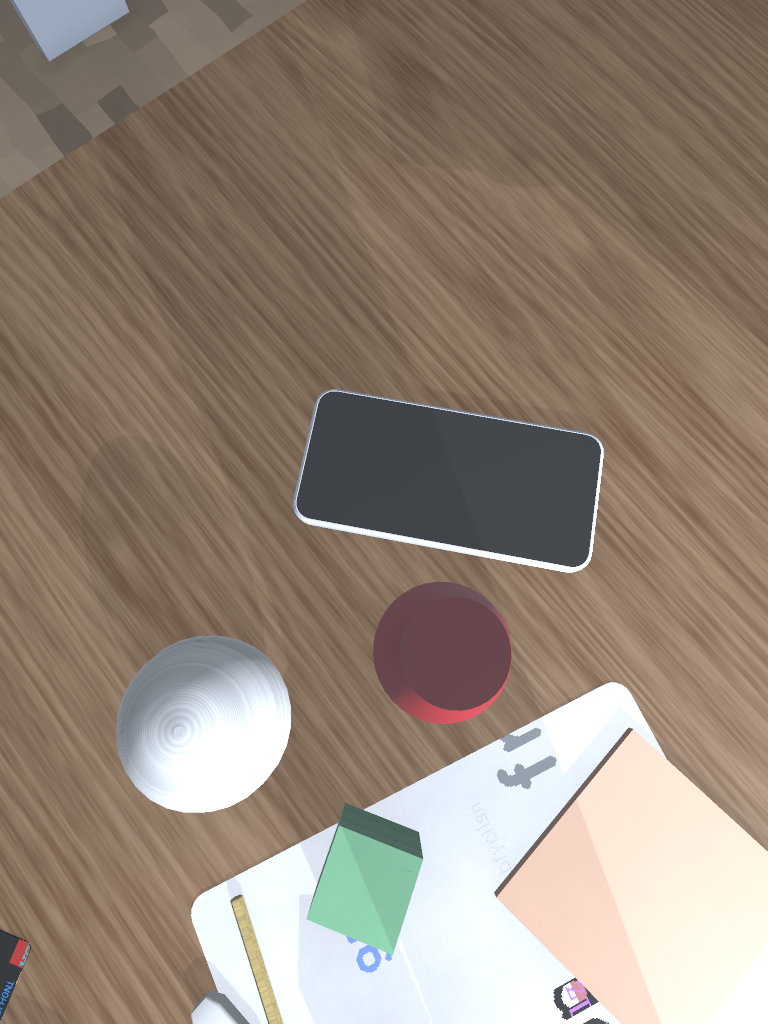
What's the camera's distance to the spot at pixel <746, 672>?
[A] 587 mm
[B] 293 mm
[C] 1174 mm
B
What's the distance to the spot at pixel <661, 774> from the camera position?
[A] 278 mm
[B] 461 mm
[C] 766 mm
A
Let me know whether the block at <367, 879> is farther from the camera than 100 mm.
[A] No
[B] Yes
B
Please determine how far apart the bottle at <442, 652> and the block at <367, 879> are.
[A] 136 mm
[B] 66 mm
A
